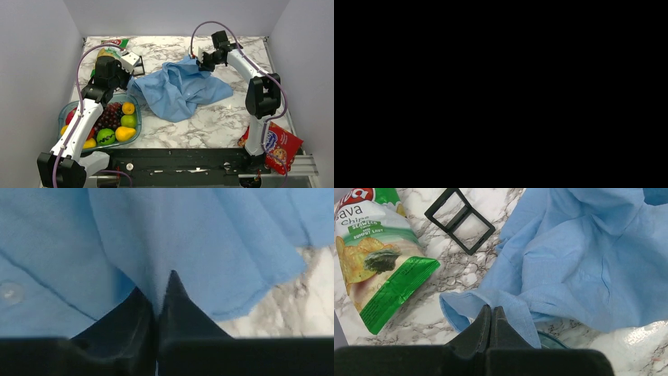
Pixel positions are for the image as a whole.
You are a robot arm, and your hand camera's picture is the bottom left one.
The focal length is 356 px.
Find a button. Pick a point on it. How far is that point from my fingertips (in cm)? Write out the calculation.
Where the fingertips would meet: at (161, 279), depth ≈ 14.9 cm
Button: at (6, 291), depth ≈ 18.6 cm
Ahead = object depth - fingertip depth = 18.6 - 14.9 = 3.7 cm
Right of the fingertips ≈ -8.3 cm
Down from the fingertips ≈ 1.2 cm
Distance = √(ahead² + right² + down²) = √(3.7² + (-8.3)² + 1.2²) = 9.2 cm
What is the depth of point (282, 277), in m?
0.23
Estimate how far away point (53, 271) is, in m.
0.19
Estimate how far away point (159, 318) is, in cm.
9.5
